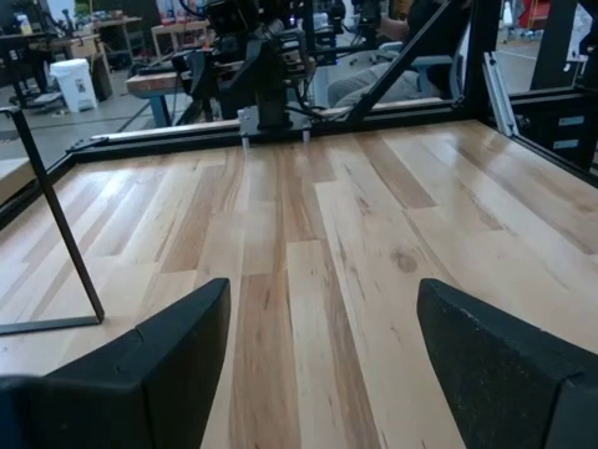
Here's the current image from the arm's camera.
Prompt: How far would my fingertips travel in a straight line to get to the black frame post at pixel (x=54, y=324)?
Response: 32.3 centimeters

